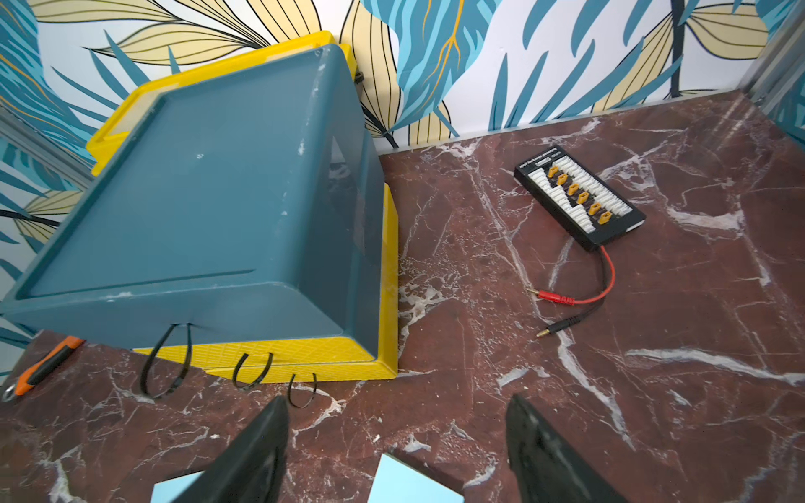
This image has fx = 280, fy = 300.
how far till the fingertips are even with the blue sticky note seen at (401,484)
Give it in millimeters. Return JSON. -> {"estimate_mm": 75}
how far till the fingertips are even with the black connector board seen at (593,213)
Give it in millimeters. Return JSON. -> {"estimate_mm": 252}
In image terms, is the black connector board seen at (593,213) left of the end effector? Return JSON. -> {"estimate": false}
